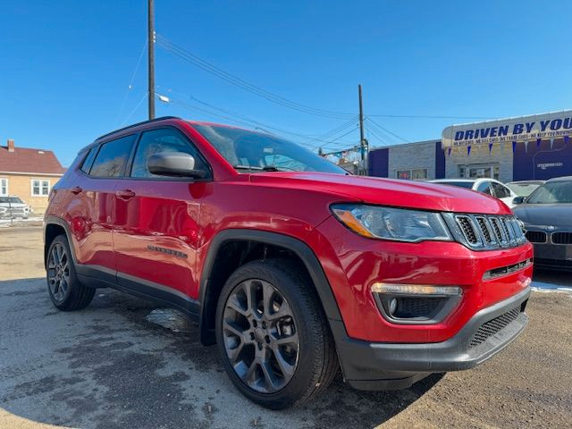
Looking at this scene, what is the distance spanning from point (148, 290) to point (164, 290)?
0.23 metres

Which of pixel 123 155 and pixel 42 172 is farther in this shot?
pixel 42 172

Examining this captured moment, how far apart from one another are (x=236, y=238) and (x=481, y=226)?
139cm

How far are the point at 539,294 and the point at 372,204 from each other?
4.22 meters

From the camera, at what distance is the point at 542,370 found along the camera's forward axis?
9.86ft

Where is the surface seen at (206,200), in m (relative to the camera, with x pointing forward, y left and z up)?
(2.75, 0.52, 0.09)

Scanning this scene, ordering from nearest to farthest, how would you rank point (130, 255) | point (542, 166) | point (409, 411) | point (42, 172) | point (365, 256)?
point (365, 256), point (409, 411), point (130, 255), point (542, 166), point (42, 172)

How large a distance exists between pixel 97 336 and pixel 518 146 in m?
17.6

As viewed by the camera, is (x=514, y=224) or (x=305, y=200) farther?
(x=514, y=224)

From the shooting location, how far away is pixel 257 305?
2.52 m

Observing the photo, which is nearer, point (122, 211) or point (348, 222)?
point (348, 222)

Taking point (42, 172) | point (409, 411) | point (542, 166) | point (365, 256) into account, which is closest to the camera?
point (365, 256)

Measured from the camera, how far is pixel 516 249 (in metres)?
2.47

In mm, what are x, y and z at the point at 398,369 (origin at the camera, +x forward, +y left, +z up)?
(1967, -531, -734)

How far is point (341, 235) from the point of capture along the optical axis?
2.05 m

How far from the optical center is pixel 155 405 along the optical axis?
2467 mm

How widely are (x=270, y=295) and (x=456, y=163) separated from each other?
1795 cm

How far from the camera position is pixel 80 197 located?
13.7 ft

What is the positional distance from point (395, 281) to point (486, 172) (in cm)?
1801

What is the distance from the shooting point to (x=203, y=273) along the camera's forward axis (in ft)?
8.93

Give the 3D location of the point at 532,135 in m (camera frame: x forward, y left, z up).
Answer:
(16.14, -9.56, 3.07)

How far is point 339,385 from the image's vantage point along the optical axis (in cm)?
275

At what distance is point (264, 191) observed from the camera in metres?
2.43
